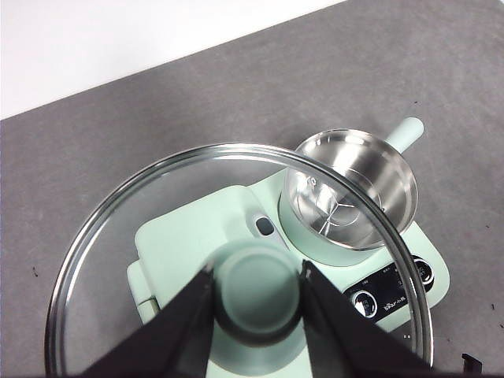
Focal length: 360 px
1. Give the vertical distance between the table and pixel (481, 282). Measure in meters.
0.000 m
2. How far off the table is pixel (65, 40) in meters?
0.109 m
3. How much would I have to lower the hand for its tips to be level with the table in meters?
0.389 m
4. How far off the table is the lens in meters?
0.513 m
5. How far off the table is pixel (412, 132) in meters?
0.120 m
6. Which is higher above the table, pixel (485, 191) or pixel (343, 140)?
pixel (343, 140)
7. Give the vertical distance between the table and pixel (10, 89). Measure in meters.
0.054 m
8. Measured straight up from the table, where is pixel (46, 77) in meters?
0.053 m
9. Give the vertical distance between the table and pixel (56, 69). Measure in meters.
0.061 m
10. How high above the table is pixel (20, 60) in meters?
0.101 m
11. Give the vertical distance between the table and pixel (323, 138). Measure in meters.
0.144 m
